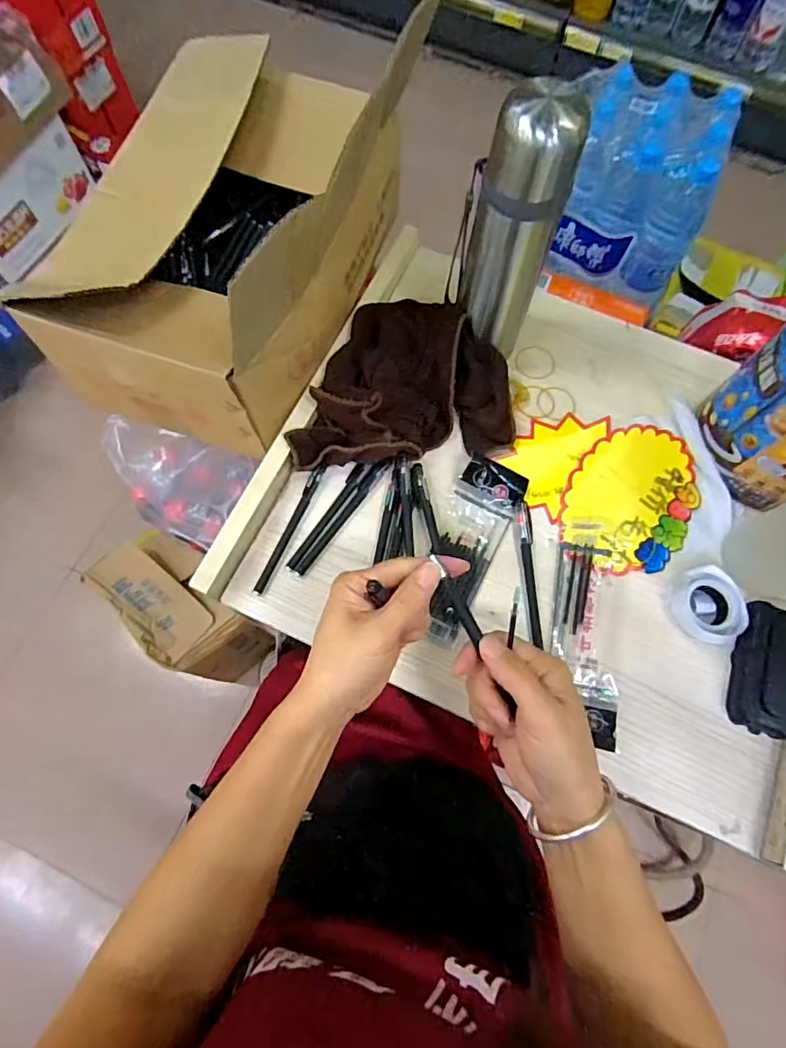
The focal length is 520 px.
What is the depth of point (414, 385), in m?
0.468
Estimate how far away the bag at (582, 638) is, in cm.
46.0
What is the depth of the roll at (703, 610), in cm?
46.0
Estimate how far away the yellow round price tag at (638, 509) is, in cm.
50.0
